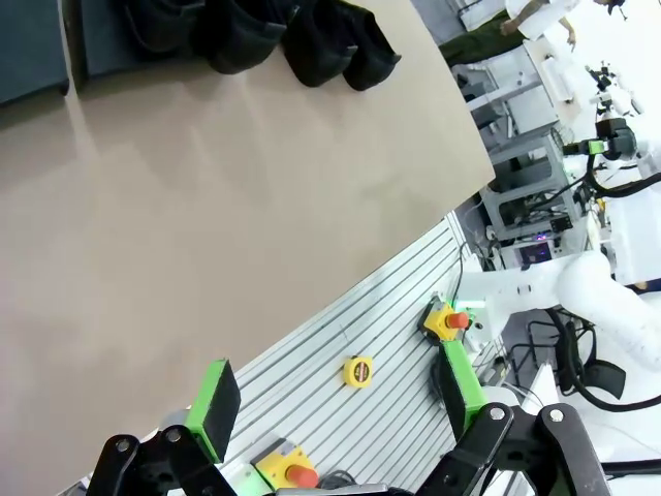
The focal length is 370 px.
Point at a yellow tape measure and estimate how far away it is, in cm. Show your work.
Location: (358, 370)
Opposite edges: (357, 357), (357, 388)
Size in the image = 388 - 357 = 31 px
Actual size ≈ 6.0 cm
Depth = focal length · actual size / size in the image = 370 · 6.0 / 31 = 71.6 cm
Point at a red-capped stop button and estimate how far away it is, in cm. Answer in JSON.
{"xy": [447, 320], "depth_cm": 81.6}
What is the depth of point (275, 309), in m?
0.473
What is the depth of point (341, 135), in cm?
60.2
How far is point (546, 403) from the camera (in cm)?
107.6
